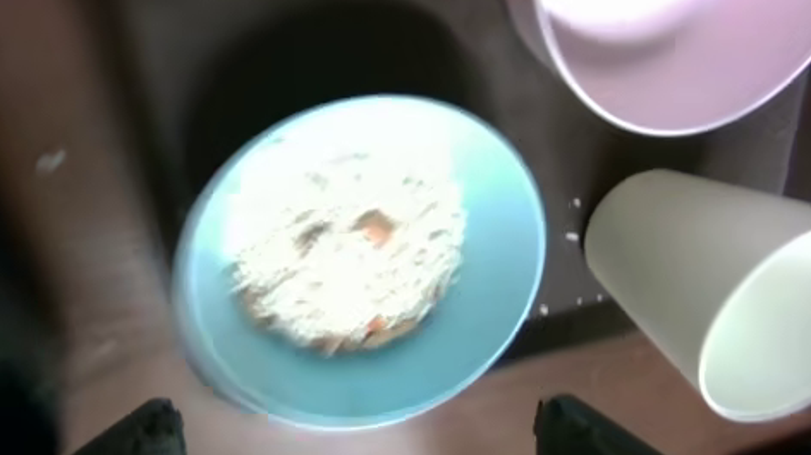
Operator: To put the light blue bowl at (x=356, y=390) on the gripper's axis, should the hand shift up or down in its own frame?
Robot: down
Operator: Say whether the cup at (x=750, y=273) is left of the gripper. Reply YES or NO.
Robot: NO
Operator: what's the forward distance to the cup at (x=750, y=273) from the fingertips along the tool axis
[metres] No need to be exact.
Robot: 0.07
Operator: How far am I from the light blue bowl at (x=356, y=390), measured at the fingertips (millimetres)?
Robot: 115
